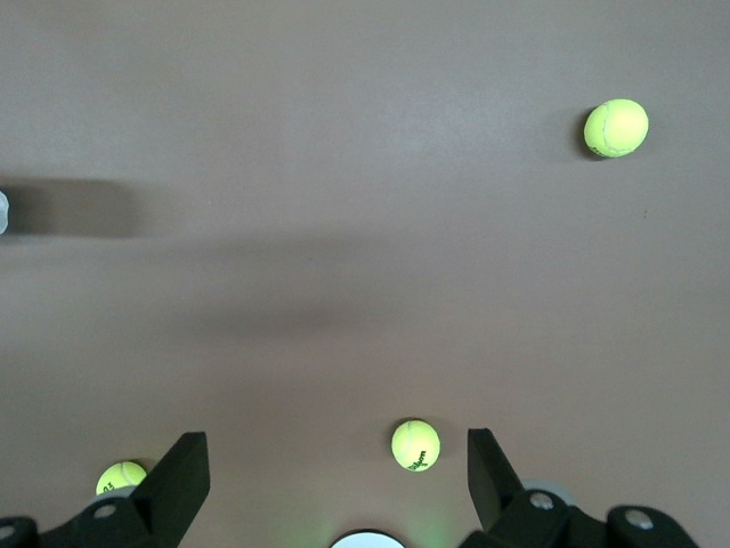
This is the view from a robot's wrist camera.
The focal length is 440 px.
<question>In three-dimensional space, how far apart are point (568, 104) and point (557, 317)?</question>
<answer>Roughly 11in.</answer>
<question>Let me know whether point (230, 210) is farther from the camera than 43in. True or false?</question>
<answer>False.</answer>
<question>depth from camera for point (557, 317)</question>
<answer>Roughly 24in.</answer>
<question>What distance is there between point (494, 231) and point (411, 114)?</question>
<answer>Roughly 7in.</answer>
<question>Estimate the true distance between point (69, 444) and point (651, 370).</question>
<answer>Roughly 35in.</answer>
<question>What's the depth of point (568, 104) in this frame?</question>
<answer>Roughly 22in.</answer>
